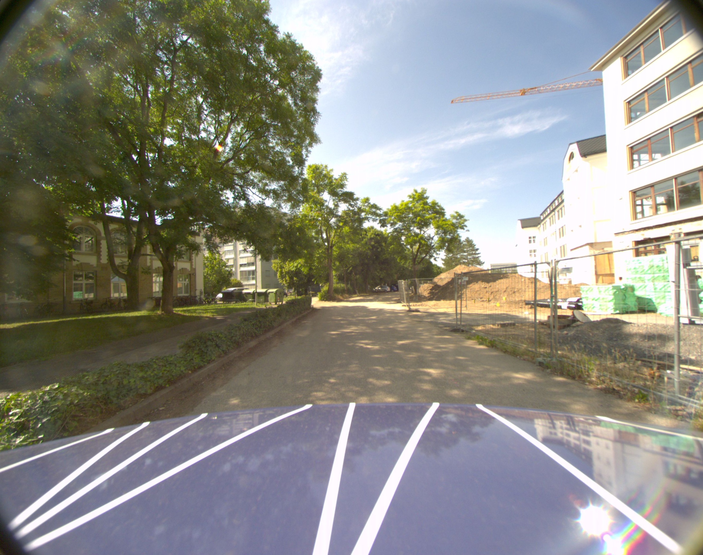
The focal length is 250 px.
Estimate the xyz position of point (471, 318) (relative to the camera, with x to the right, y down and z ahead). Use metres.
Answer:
(6.24, 1.98, 12.97)

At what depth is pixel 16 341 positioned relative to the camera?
7.67m

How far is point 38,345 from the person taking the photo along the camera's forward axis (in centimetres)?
634

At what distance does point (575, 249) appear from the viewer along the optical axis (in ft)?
117

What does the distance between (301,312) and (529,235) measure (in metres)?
79.7

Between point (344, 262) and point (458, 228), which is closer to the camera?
point (458, 228)

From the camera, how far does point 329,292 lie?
85.7 ft

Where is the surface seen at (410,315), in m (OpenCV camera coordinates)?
(3.34, 2.03, 14.34)

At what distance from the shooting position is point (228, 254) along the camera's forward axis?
56784mm

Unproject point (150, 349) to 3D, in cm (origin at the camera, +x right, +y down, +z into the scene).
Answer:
(-538, 184, 657)

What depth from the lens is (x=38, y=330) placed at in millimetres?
9741

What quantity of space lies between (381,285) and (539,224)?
5008 centimetres

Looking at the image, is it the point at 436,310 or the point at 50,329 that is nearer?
the point at 50,329

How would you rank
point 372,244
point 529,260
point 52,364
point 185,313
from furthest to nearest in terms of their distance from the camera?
point 529,260 → point 372,244 → point 185,313 → point 52,364

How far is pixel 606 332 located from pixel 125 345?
1317cm

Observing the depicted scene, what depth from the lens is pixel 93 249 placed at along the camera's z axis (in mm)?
22340

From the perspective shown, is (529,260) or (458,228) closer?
(458,228)

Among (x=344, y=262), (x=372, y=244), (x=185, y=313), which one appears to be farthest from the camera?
(x=372, y=244)

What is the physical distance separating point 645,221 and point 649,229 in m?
0.70

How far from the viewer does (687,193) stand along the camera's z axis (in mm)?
20795

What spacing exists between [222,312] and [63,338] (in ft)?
23.9

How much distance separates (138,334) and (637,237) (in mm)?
32990

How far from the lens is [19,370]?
17.0ft
